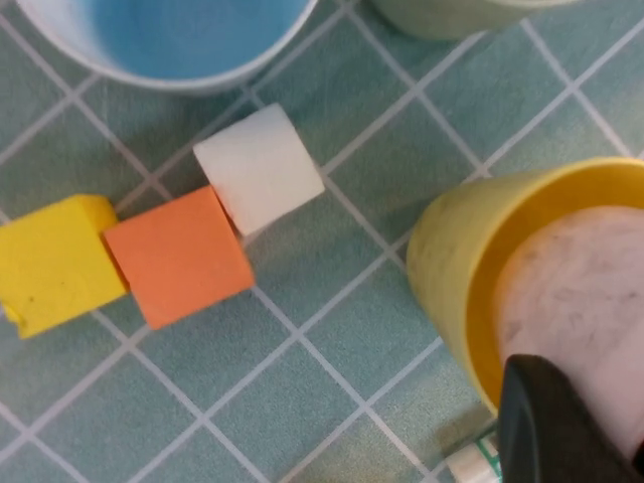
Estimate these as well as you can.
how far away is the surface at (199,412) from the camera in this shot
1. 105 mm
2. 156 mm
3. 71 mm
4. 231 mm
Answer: 4
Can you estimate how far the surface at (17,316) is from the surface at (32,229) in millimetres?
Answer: 27 mm
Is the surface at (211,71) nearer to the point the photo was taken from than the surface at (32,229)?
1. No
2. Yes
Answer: 1
